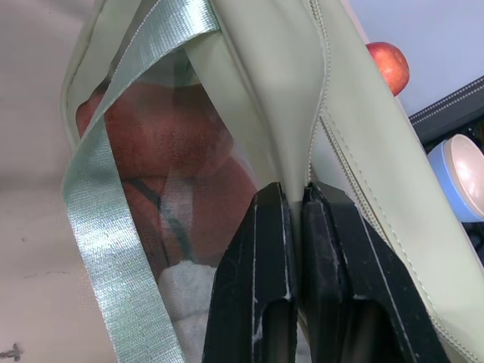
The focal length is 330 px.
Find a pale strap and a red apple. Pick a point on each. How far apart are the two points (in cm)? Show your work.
Pale strap: at (137, 321), depth ≈ 14.2 cm
Red apple: at (392, 63), depth ≈ 45.3 cm
Difference in the image plane ≈ 31.1 cm
Depth difference = 45.3 - 14.2 = 31.1 cm
Straight-line distance = √(difference in the image plane² + depth difference²) = √(31.1² + 31.1²) = 44.0 cm
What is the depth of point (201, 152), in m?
0.170
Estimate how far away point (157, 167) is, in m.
0.169
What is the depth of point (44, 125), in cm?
19.1
